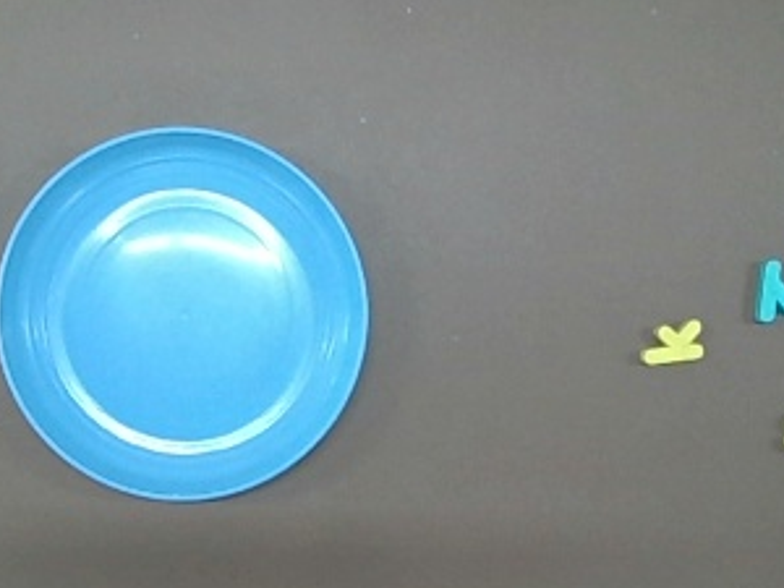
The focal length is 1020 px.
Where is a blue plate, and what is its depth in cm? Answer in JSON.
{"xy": [179, 283], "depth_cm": 55.5}
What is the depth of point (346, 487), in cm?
56.7
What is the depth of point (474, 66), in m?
0.557
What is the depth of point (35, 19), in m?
0.552
